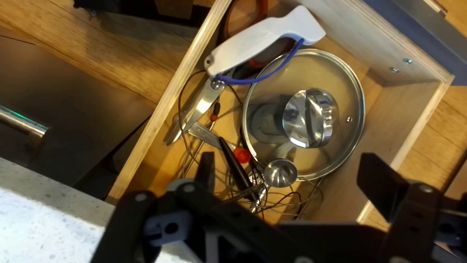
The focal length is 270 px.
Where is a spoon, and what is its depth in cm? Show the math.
Location: (281, 172)
Edges: (263, 172), (297, 172)
Span in pixels = 297 - 263 = 34 px
True span: about 4.3 cm
Distance = focal length * true span / span in pixels = 270 * 4.3 / 34 = 34.1 cm
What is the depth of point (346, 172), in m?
0.364
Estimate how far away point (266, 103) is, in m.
0.336
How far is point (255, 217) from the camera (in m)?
0.090
